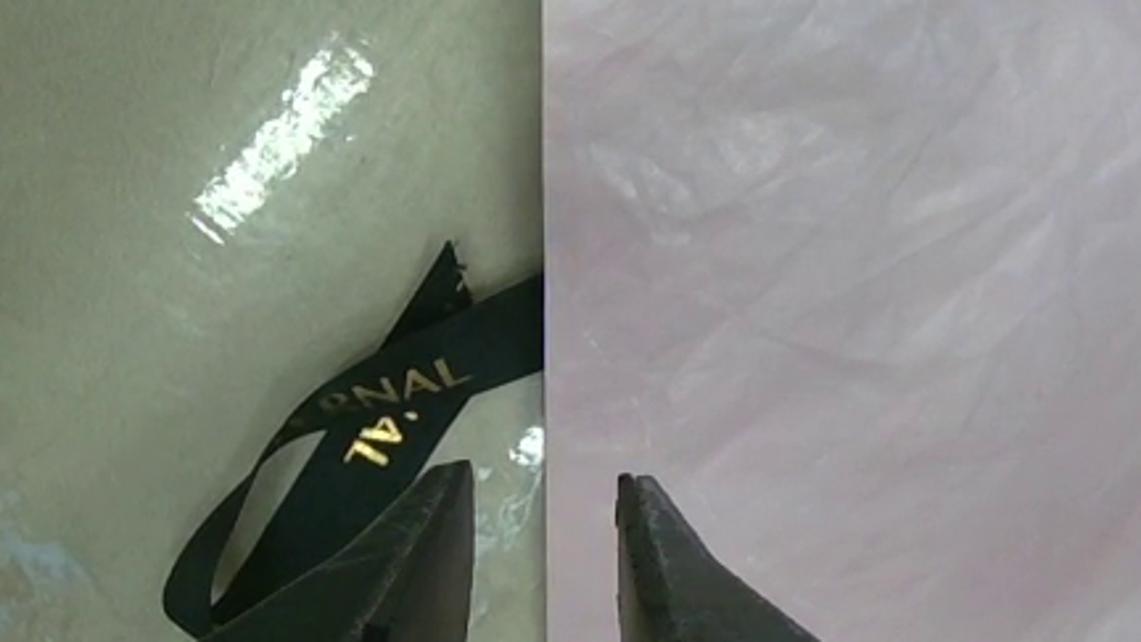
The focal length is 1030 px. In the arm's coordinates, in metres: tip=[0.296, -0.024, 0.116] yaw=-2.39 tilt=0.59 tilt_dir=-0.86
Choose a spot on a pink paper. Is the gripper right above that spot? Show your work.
Pink paper: at (991, 9)
Where the gripper would land: (550, 331)
Offset right in the picture ≈ 0.097 m
Offset up in the picture ≈ 0.071 m
Picture right, in the arm's axes = (cos(yaw), sin(yaw)) = (cos(-2.39), sin(-2.39)) = (-0.731, -0.683)
Picture up, in the arm's axes = (-sin(yaw), cos(yaw)) = (0.683, -0.731)
Move = offset right × picture right + offset up × picture up = 0.097 × (-0.731, -0.683) + 0.071 × (0.683, -0.731) = (-0.022, -0.118) m
New position = tip + move = (0.296, -0.024) + (-0.022, -0.118) = (0.274, -0.142) m
Length of the move = √((-0.022)² + (-0.118)²) = 0.120 m
Lined up (within 0.02 m)? 0.120 ≥ 0.02, so no
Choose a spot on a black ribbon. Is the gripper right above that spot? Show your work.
Black ribbon: at (452, 350)
Where the gripper would land: (550, 331)
Offset right in the picture ≈ -0.022 m
Offset up in the picture ≈ -0.006 m
Picture right, in the arm's axes = (cos(yaw), sin(yaw)) = (cos(-2.39), sin(-2.39)) = (-0.731, -0.683)
Picture up, in the arm's axes = (-sin(yaw), cos(yaw)) = (0.683, -0.731)
Move = offset right × picture right + offset up × picture up = -0.022 × (-0.731, -0.683) + (-0.006) × (0.683, -0.731) = (0.012, 0.019) m
New position = tip + move = (0.296, -0.024) + (0.012, 0.019) = (0.308, -0.005) m
Length of the move = √(0.012² + 0.019²) = 0.022 m
Lined up (within 0.02 m)? 0.022 ≥ 0.02, so no
